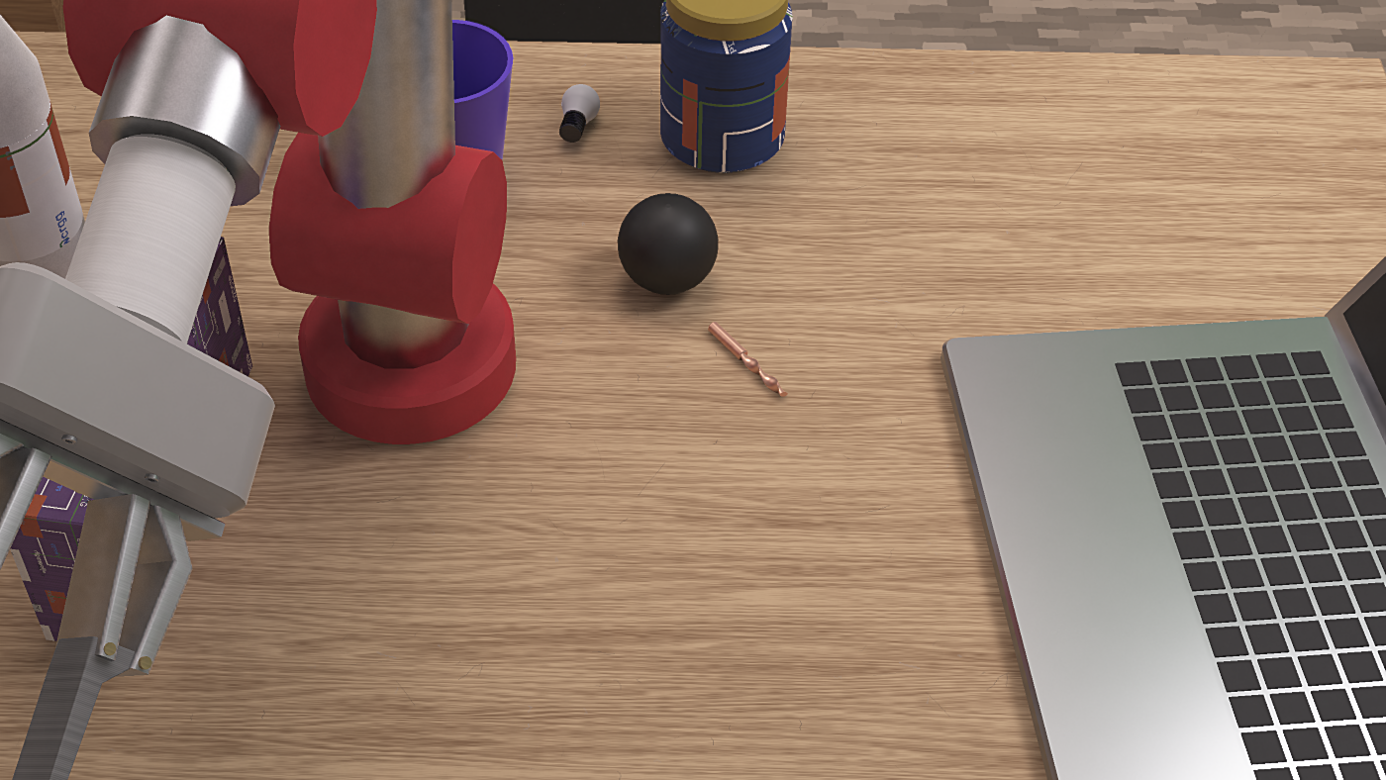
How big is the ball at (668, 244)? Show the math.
Actual span ≈ 5.4 cm
Edges: (668, 193), (668, 294)
Span in pixels = 294 - 193 = 101 px
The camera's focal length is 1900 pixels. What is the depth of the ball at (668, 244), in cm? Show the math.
Distance from the camera = focal length * actual span / span in pixels = 1900 * 5.4 / 101 = 101.6 cm
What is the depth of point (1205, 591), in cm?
89.9
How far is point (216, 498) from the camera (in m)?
0.674
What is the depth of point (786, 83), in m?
1.096
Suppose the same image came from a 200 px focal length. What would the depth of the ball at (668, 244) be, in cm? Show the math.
Distance from the camera = focal length * actual span / span in pixels = 200 * 5.4 / 101 = 10.7 cm
